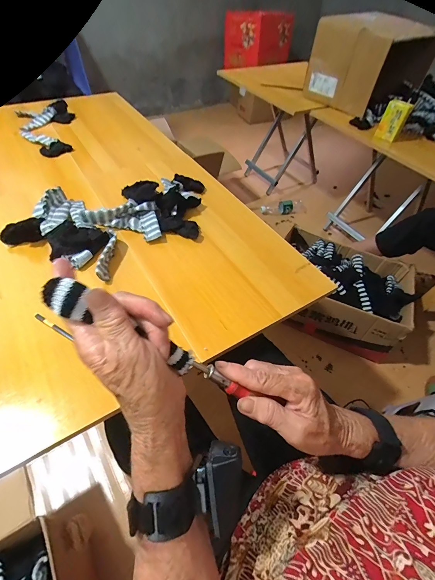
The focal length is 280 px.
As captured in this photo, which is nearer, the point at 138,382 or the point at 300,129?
the point at 138,382

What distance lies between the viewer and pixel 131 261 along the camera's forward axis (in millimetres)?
546

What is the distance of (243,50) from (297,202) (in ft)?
4.334

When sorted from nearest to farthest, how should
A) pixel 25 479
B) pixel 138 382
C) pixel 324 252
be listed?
1. pixel 138 382
2. pixel 25 479
3. pixel 324 252

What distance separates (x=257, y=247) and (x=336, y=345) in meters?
0.627

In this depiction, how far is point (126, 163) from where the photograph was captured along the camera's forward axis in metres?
0.796

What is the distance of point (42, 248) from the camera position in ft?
1.854

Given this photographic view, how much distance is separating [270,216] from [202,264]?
3.500 feet

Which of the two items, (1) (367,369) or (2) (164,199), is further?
(1) (367,369)

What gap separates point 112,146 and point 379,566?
1.008m

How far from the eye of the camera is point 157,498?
21.6 cm

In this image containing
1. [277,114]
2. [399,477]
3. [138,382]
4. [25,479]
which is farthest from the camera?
[277,114]

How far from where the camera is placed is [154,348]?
0.745ft

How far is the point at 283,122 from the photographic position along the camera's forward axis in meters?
1.538

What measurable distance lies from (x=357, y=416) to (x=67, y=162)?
0.876 meters

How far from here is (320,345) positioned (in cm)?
102.2

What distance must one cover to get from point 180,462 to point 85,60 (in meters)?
2.383

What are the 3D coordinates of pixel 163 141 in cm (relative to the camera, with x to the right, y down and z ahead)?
(-16.8, -46.4, 88.5)

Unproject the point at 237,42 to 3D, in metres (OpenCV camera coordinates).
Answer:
(0.146, -1.815, 2.080)

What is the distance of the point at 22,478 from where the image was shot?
53.1 centimetres

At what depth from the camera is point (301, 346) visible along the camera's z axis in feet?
3.335

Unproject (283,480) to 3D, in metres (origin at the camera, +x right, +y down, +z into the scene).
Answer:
(0.080, 0.231, 0.345)
